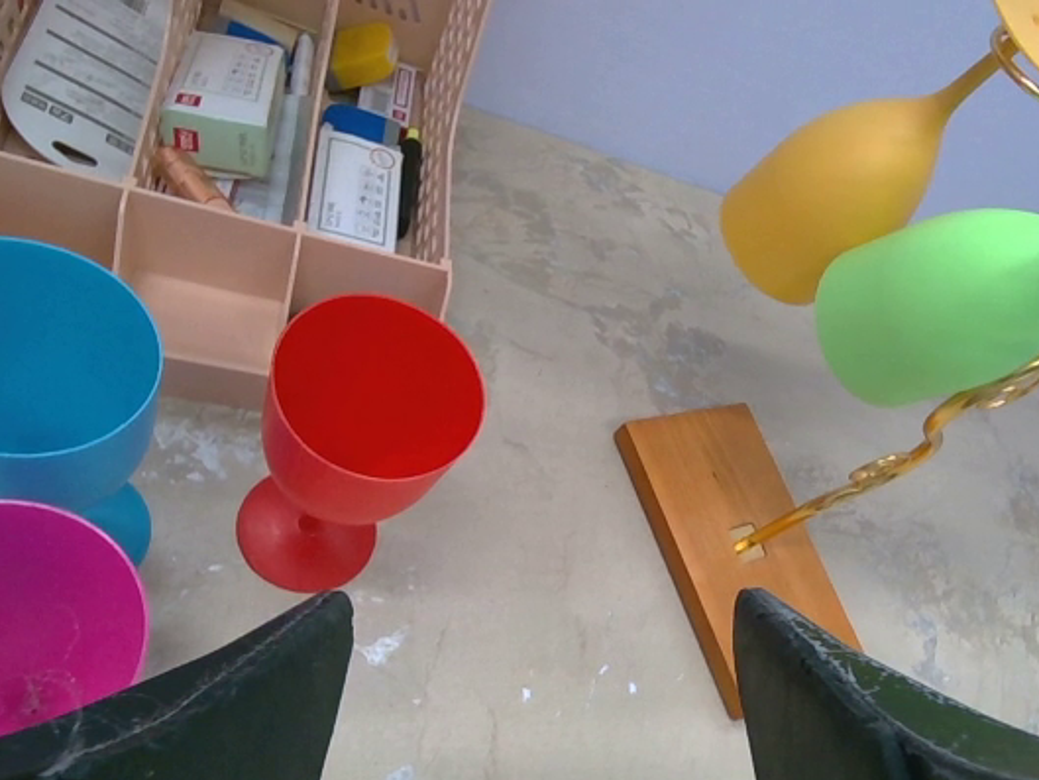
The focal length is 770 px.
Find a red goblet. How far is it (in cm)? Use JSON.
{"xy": [374, 403], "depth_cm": 35.1}
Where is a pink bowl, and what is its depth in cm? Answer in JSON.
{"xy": [48, 619], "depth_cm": 27.3}
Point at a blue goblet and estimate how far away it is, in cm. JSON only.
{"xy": [52, 342], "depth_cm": 28.6}
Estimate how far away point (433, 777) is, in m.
0.401
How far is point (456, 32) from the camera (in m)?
0.512
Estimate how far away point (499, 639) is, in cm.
45.0
